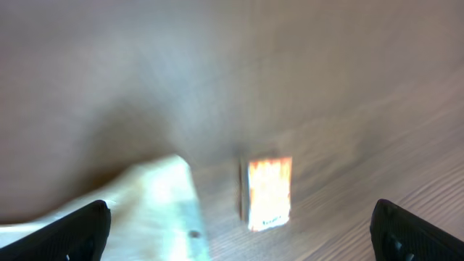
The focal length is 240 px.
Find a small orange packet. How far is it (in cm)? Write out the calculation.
Pixel: (266, 188)
Endpoints: (266, 159), (266, 228)
Size in the image = 228 - 159 = 69 px
Physical size ≈ 7.9 cm
Distance = focal length * physical size / size in the image = 240 * 7.9 / 69 = 27.5 cm
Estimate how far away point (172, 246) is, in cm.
23.7
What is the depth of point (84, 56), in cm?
22.3
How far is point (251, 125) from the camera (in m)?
0.28
